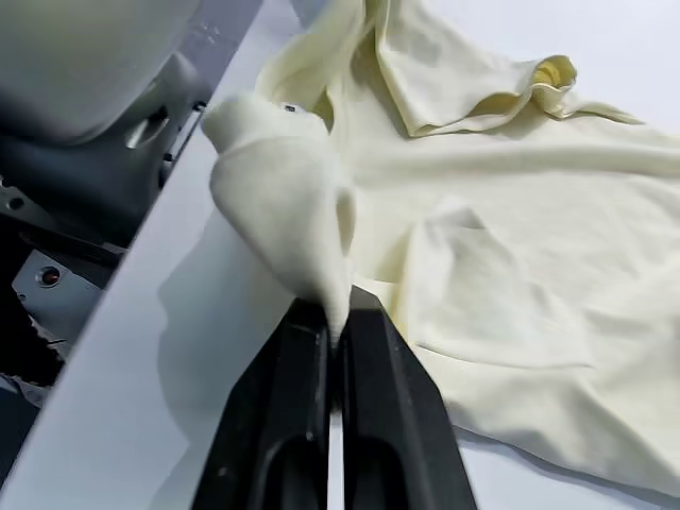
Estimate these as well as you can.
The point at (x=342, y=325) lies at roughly 7cm from the camera.
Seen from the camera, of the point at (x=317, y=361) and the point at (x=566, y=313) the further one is the point at (x=566, y=313).
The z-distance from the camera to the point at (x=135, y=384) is 12cm.
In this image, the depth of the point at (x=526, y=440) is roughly 14cm.
